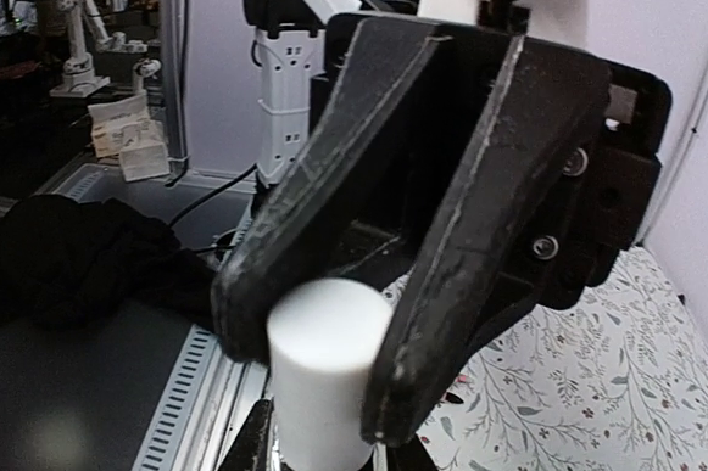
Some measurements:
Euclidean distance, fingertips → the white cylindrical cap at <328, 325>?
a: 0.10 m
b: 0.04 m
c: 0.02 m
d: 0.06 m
d

